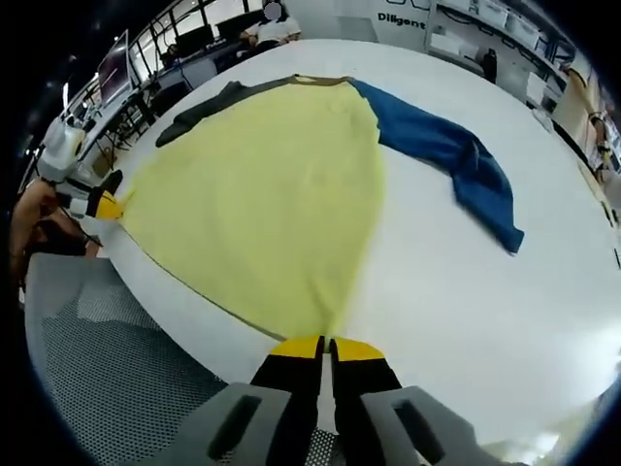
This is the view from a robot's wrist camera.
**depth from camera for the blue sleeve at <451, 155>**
7.7 inches

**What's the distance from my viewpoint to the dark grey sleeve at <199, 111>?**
11.6 inches

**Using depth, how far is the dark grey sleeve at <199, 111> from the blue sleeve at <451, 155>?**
17.7 inches

